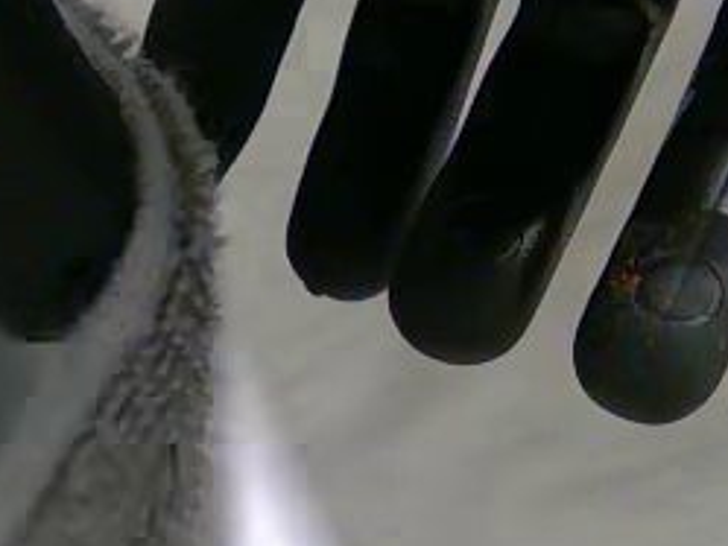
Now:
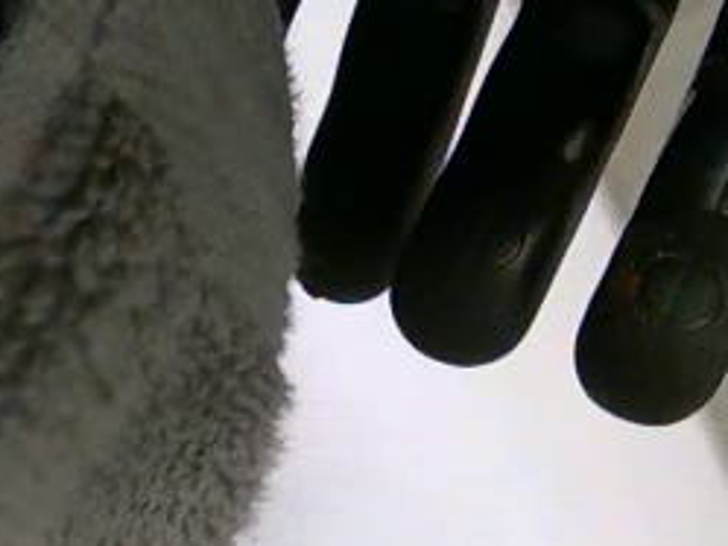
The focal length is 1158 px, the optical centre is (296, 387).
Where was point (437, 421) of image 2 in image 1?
out of view
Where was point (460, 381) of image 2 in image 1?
out of view
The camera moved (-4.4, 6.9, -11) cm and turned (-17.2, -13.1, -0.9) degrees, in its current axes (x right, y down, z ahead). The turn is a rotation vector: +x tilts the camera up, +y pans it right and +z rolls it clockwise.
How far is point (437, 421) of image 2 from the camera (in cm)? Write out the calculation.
In image 1: out of view, so can't triangulate
Estimated depth ≈ 52.7 cm
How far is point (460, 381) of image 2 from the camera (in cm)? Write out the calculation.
In image 1: out of view, so can't triangulate
Estimated depth ≈ 55.0 cm
